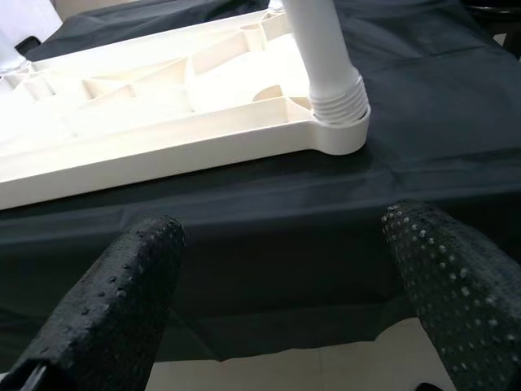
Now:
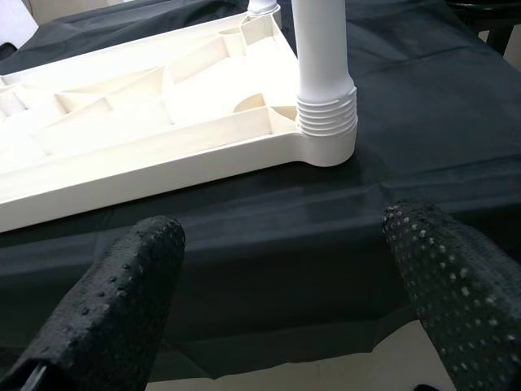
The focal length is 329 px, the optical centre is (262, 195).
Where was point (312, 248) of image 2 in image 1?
[322, 228]
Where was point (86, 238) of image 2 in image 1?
[110, 212]
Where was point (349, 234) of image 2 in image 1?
[359, 216]
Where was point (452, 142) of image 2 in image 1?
[461, 134]
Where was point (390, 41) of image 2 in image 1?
[405, 40]
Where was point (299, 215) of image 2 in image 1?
[311, 197]
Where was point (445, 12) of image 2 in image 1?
[461, 13]
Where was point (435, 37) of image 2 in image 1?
[450, 36]
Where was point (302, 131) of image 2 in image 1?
[316, 120]
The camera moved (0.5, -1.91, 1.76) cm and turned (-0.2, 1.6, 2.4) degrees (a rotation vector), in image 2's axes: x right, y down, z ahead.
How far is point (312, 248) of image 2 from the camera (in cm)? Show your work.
Same point in image 1: (322, 228)
Lens distortion: small
With the camera's turn undone = (322, 228) rotated by (0.2, -1.6, -2.4) degrees = (314, 224)
Parallax in y = 224 - 248 = -24 px
Pixels from centre = 224 - 195 = 29 px
Depth = (focal length * move down - pixels from centre * move ahead) / parallax = (329 * (-1.91) - 29 * 1.76) / (-24) = (-628.39 - 51.04) / (-24) = -679.43 / (-24) = 28.3 cm
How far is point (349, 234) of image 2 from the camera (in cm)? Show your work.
Same point in image 1: (359, 216)
Lens distortion: small
With the camera's turn undone = (359, 216) rotated by (0.2, -1.6, -2.4) degrees = (350, 211)
Parallax in y = 211 - 234 = -23 px
Pixels from centre = 211 - 195 = 16 px
Depth = (focal length * move down - pixels from centre * move ahead) / parallax = (329 * (-1.91) - 16 * 1.76) / (-23) = (-628.39 - 28.16) / (-23) = -656.55 / (-23) = 28.5 cm
